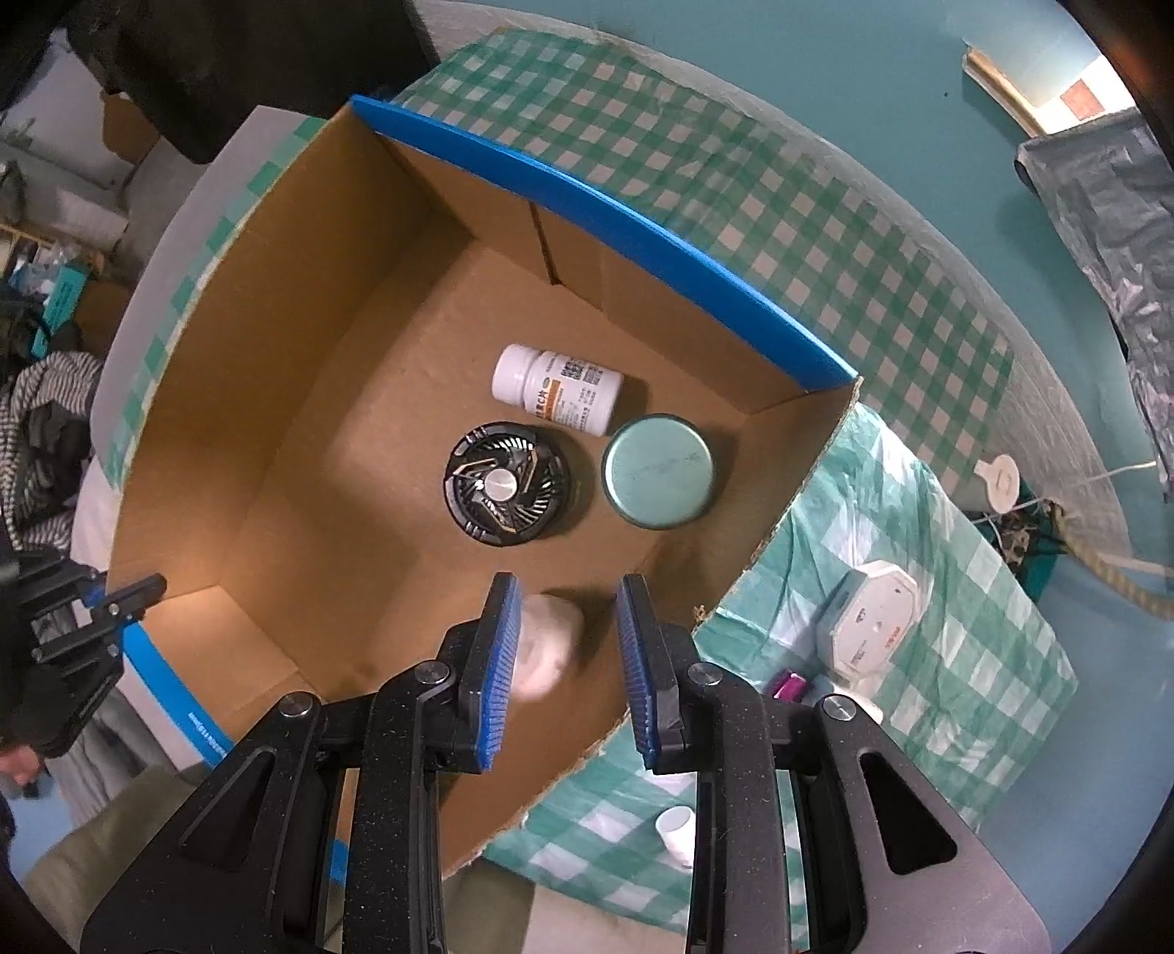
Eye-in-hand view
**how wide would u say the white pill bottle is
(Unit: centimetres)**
3.1 centimeters

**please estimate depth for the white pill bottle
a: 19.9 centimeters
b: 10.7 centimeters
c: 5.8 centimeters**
a

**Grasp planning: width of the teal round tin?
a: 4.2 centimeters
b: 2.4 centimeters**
a

